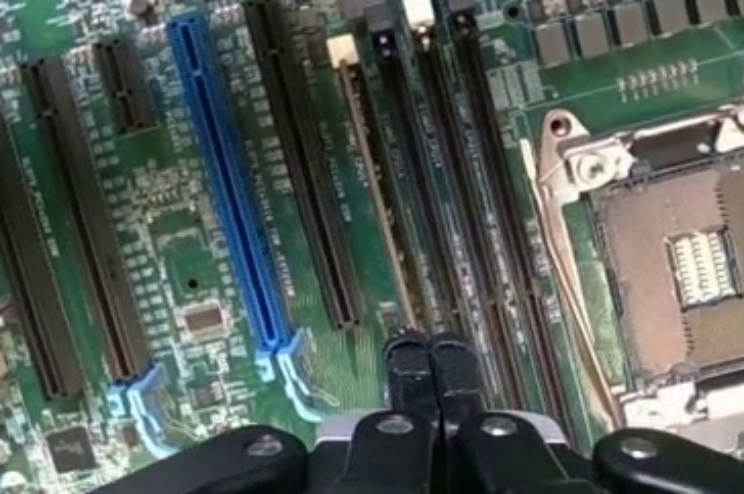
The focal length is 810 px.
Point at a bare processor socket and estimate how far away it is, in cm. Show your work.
Pixel: (710, 260)
Edges: (669, 120), (741, 433)
Size in the image = √((741 − 669)² + (433 − 120)²) = 321 px
Real size ≈ 8.5 cm
Distance = focal length × real size / size in the image = 810 × 8.5 / 321 = 21.4 cm
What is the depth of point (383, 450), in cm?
10.4
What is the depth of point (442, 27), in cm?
21.2
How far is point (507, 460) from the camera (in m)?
0.103
